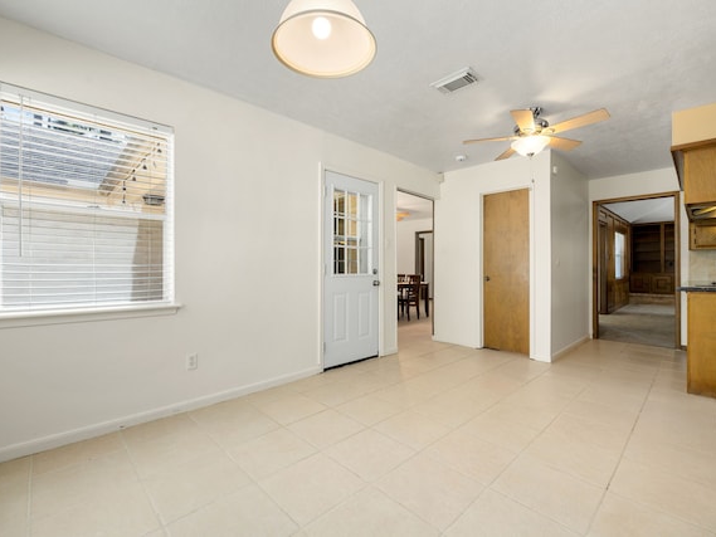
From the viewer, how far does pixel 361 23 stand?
1155 mm

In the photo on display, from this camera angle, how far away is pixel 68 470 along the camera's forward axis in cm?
193

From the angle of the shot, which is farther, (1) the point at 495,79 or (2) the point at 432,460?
(1) the point at 495,79

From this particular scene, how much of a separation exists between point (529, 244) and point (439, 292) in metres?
1.44

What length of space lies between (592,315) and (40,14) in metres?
6.96

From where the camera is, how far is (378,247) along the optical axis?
4261mm

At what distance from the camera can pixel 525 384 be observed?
131 inches

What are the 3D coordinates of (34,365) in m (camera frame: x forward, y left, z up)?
(2.11, 1.98, -0.59)

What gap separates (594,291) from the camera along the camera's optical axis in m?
5.46

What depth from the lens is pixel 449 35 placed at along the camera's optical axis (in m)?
2.11

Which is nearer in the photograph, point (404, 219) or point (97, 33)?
point (97, 33)

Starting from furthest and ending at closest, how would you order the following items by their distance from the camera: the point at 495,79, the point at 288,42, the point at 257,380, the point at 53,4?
the point at 257,380
the point at 495,79
the point at 53,4
the point at 288,42

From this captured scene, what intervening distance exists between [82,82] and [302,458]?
2800 millimetres

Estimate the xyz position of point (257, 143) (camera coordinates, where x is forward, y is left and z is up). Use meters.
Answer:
(3.11, 0.91, 1.13)

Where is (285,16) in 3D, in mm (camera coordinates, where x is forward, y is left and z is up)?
(1167, 248, 856)

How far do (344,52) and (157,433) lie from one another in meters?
2.59

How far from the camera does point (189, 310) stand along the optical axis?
271cm

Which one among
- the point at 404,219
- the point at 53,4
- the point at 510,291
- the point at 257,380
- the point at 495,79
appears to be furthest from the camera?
the point at 404,219

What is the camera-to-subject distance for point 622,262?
9952 mm

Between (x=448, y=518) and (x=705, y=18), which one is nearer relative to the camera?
(x=448, y=518)

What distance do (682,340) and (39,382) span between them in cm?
686

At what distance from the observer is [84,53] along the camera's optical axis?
7.47 feet

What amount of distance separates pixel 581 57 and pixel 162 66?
2.92 m
